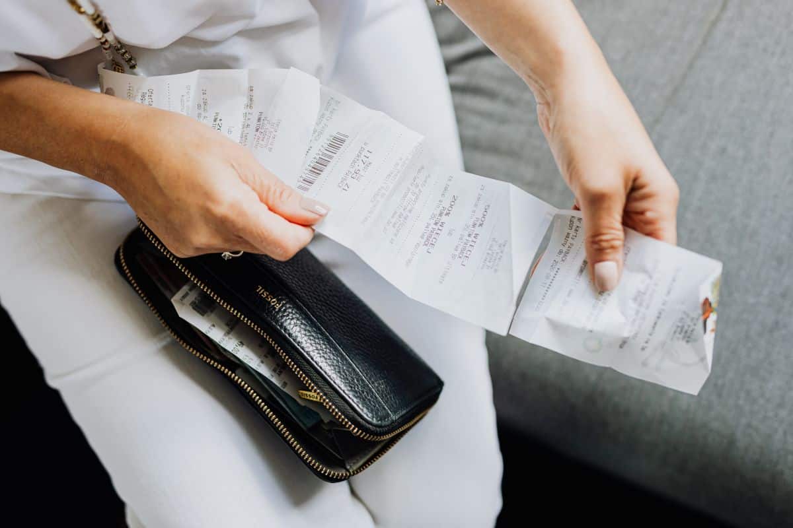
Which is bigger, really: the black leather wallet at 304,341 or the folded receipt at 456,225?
folded receipt
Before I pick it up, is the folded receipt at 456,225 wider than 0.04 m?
yes
